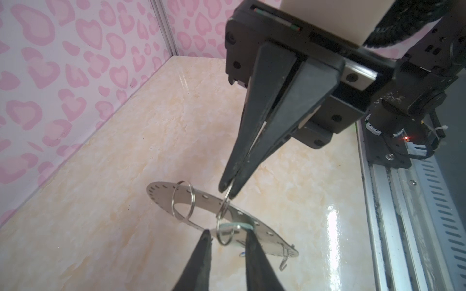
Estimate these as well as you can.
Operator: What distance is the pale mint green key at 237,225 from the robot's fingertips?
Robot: 0.8 cm
